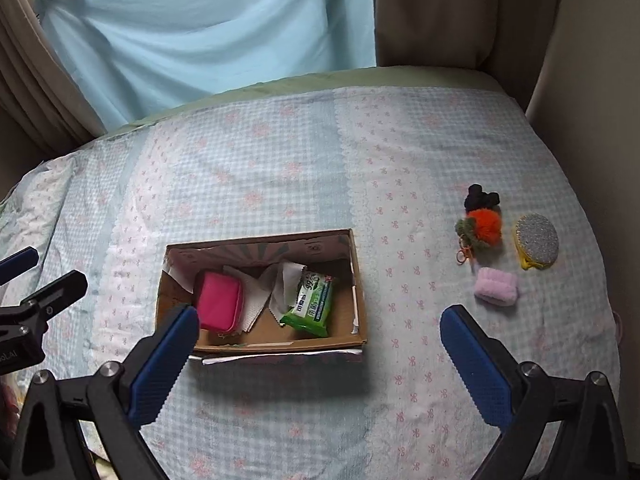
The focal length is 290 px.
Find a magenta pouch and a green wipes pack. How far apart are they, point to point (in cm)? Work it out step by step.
Magenta pouch: pixel (220, 300), depth ≈ 43.8 cm
Green wipes pack: pixel (312, 297), depth ≈ 42.7 cm
Difference in the image plane ≈ 15.2 cm
Depth difference = 43.8 - 42.7 = 1.1 cm
Distance = sqrt(difference in the image plane^2 + depth difference^2) = sqrt(15.2^2 + 1.1^2) = 15.2 cm
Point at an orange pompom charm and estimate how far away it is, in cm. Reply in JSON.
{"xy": [483, 224], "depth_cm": 42.6}
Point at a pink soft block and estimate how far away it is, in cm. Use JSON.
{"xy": [497, 286], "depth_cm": 38.9}
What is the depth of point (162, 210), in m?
0.614
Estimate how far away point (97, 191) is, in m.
0.702
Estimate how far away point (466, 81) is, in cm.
69.0
